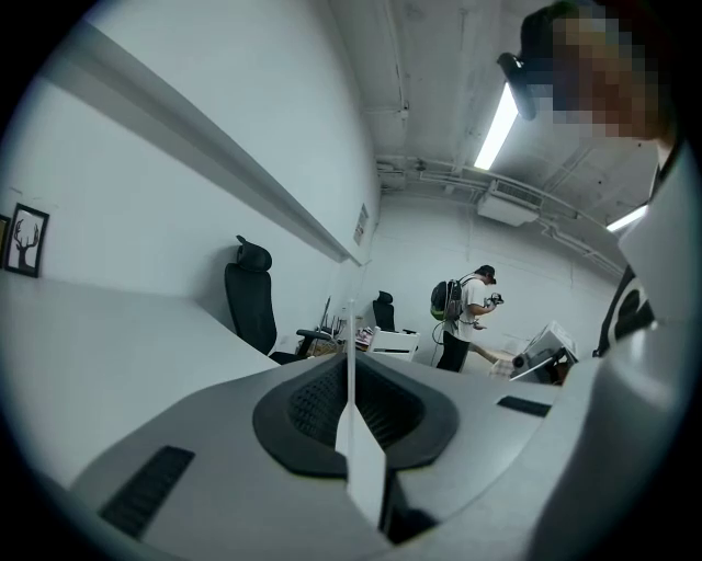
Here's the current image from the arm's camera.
The spot at pixel 290,239 is at a depth of 4.0ft.
The spot at pixel 299,219 is at a depth of 4.2ft.
The spot at pixel 422,235 is at a depth of 8.6ft.
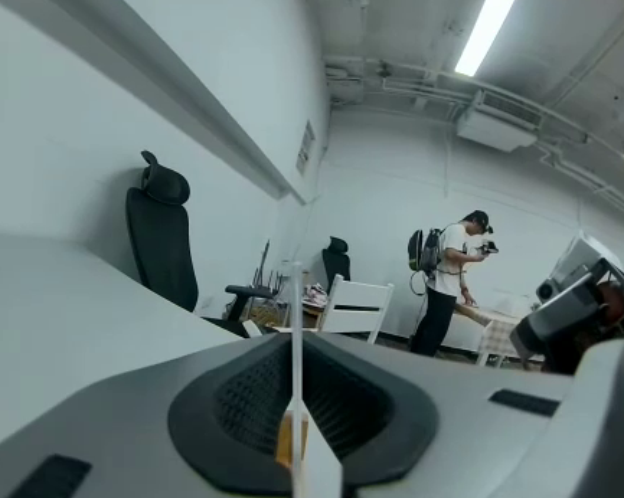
The spot at pixel 128,72 is at a depth of 1.5ft.
The spot at pixel 98,184 is at a depth of 1.7ft.
The spot at pixel 121,127 is at a depth of 1.8ft.
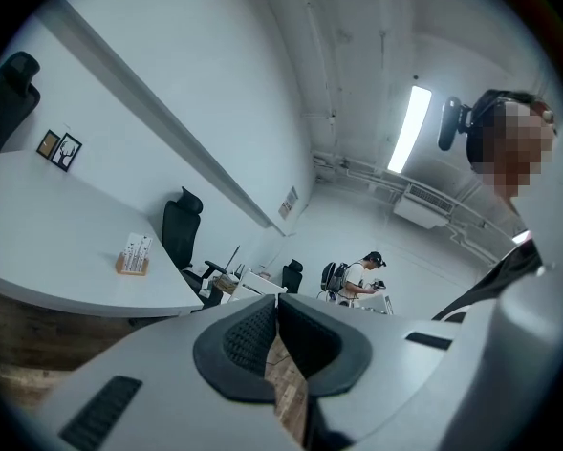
The spot at pixel 274,202 is at a depth of 7.1ft.
The spot at pixel 286,241 is at a depth of 9.7ft.
The spot at pixel 225,200 is at a depth of 5.1ft.
